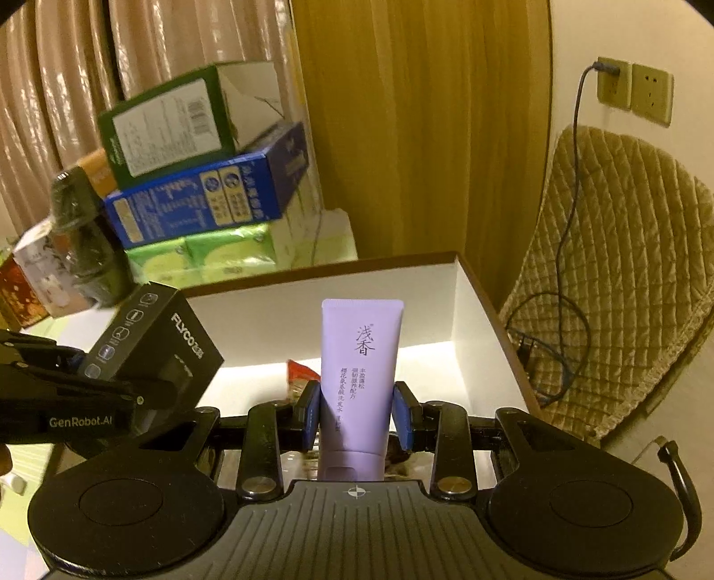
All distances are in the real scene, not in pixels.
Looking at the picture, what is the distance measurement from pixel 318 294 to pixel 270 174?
178 millimetres

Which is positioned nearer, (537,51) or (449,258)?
(449,258)

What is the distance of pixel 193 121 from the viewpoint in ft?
1.057

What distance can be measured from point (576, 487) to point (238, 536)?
0.207 ft

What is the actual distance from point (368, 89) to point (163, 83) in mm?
347

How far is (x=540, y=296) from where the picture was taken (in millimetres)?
628

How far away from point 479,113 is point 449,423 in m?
0.648

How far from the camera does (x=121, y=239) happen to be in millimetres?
428

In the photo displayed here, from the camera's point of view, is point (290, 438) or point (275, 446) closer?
point (275, 446)

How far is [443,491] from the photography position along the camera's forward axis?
56mm

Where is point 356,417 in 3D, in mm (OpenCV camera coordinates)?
(0, 43, 129)

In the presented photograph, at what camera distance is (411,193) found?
0.637 meters

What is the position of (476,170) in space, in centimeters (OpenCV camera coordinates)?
(25.1, -28.7, 61.9)

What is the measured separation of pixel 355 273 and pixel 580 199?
468mm

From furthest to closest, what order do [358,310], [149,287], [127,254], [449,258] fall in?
[127,254], [449,258], [149,287], [358,310]

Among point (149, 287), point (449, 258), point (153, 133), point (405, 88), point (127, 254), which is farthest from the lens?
point (405, 88)

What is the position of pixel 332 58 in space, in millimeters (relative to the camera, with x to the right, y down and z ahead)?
(-39, -423, 448)

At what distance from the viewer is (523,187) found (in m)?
0.653

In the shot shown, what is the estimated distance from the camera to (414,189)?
2.070 ft

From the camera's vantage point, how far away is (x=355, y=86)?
1.593 feet

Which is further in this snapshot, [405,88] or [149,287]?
[405,88]

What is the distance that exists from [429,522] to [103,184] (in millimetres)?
593

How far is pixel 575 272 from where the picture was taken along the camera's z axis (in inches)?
20.29
